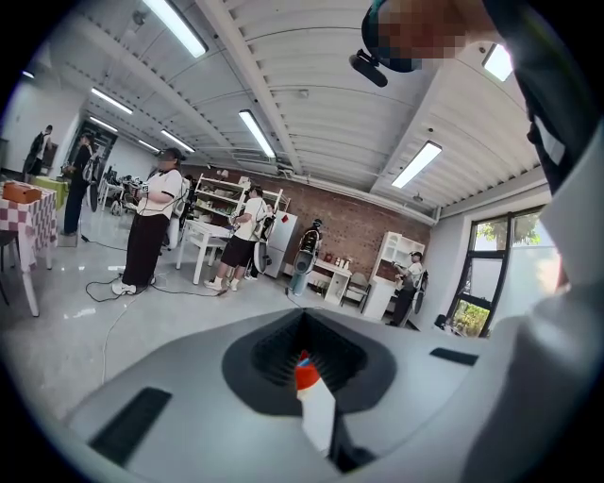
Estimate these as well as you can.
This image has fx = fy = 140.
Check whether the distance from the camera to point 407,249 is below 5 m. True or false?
True

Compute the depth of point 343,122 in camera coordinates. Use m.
1.58 m

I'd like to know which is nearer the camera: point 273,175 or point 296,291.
Point 296,291

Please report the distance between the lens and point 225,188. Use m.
3.68 m

